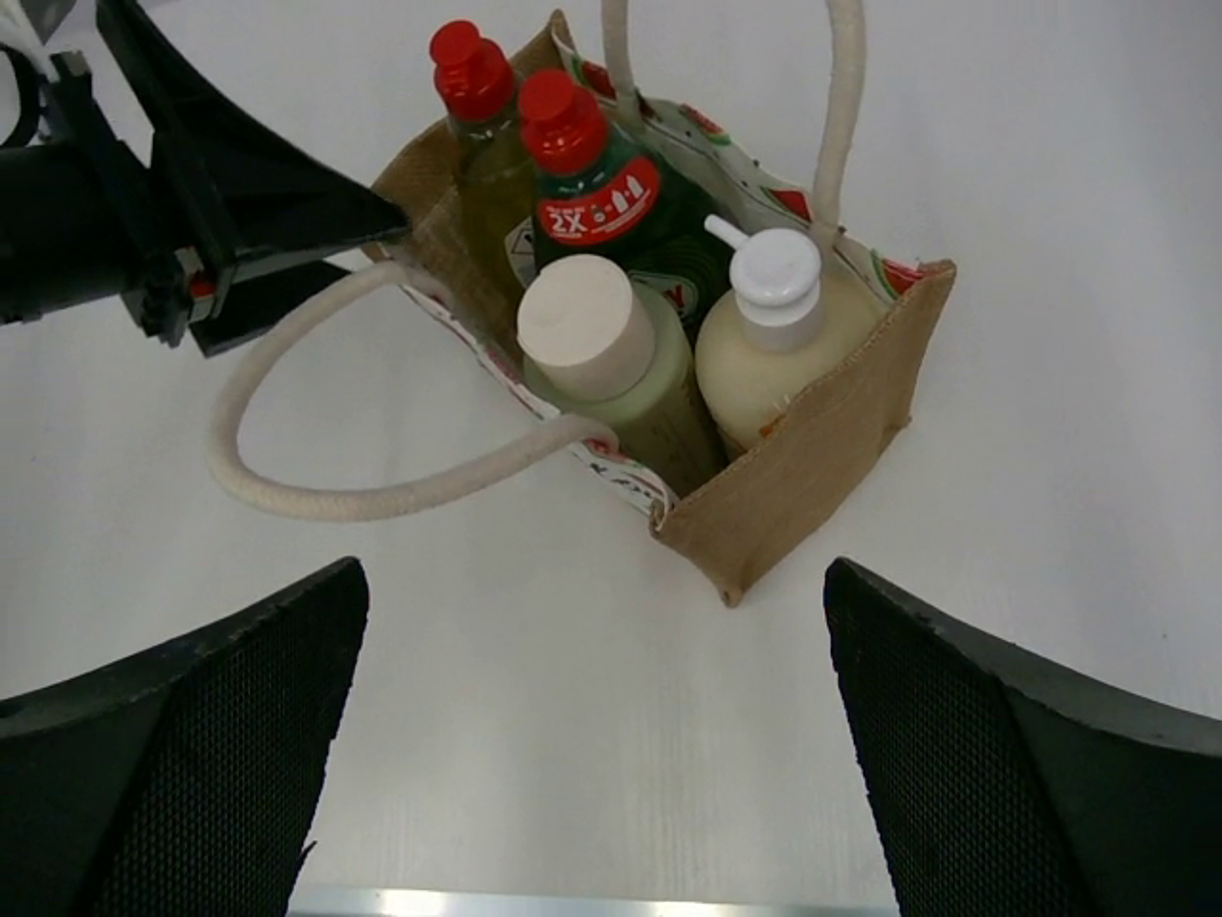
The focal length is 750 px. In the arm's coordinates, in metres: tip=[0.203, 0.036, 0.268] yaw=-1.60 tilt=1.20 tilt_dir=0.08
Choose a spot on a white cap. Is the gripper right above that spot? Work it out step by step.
White cap: pixel (770, 341)
Going straight down, the gripper lands at: (732, 651)
Offset right in the picture ≈ 0.035 m
Offset up in the picture ≈ 0.099 m
Picture right, in the arm's axes = (cos(yaw), sin(yaw)) = (cos(-1.60), sin(-1.60)) = (-0.029, -1.000)
Picture up, in the arm's axes = (-sin(yaw), cos(yaw)) = (1.000, -0.029)
Move = offset right * picture right + offset up * picture up = 0.035 * (-0.029, -1.000) + 0.099 * (1.000, -0.029) = (0.098, -0.038) m
New position = tip + move = (0.203, 0.036) + (0.098, -0.038) = (0.301, -0.002) m
Distance to move = sqrt(0.098^2 + (-0.038)^2) = 0.105 m
Lined up (within 0.02 m)? 0.105 >= 0.02, so no
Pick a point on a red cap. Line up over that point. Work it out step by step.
Red cap: pixel (478, 81)
Going straight down, the gripper lands at: (732, 651)
Offset right in the picture ≈ -0.061 m
Offset up in the picture ≈ 0.191 m
Picture right, in the arm's axes = (cos(yaw), sin(yaw)) = (cos(-1.60), sin(-1.60)) = (-0.029, -1.000)
Picture up, in the arm's axes = (-sin(yaw), cos(yaw)) = (1.000, -0.029)
Move = offset right * picture right + offset up * picture up = -0.061 * (-0.029, -1.000) + 0.191 * (1.000, -0.029) = (0.193, 0.055) m
New position = tip + move = (0.203, 0.036) + (0.193, 0.055) = (0.396, 0.091) m
Distance to move = sqrt(0.193^2 + 0.055^2) = 0.201 m
Lined up before the move (within 0.02 m)? 0.201 >= 0.02, so no
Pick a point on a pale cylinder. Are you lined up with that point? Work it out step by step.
Pale cylinder: pixel (589, 341)
Going straight down, the gripper lands at: (732, 651)
Offset right in the picture ≈ -0.028 m
Offset up in the picture ≈ 0.098 m
Picture right, in the arm's axes = (cos(yaw), sin(yaw)) = (cos(-1.60), sin(-1.60)) = (-0.029, -1.000)
Picture up, in the arm's axes = (-sin(yaw), cos(yaw)) = (1.000, -0.029)
Move = offset right * picture right + offset up * picture up = -0.028 * (-0.029, -1.000) + 0.098 * (1.000, -0.029) = (0.099, 0.025) m
New position = tip + move = (0.203, 0.036) + (0.099, 0.025) = (0.302, 0.061) m
Distance to move = sqrt(0.099^2 + 0.025^2) = 0.102 m
Lined up (within 0.02 m)? 0.102 >= 0.02, so no
